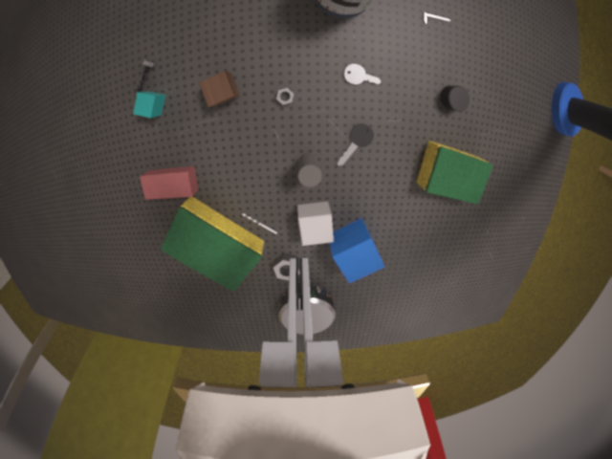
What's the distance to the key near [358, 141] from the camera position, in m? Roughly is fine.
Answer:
Its depth is about 0.27 m.
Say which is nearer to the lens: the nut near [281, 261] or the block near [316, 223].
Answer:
The block is closer.
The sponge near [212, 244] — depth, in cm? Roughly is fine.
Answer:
Estimated at 29 cm.
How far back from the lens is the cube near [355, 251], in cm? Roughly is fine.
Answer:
That's 28 cm.
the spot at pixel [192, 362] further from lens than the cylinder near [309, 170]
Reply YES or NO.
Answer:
YES
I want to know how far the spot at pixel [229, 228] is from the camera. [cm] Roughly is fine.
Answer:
30 cm.
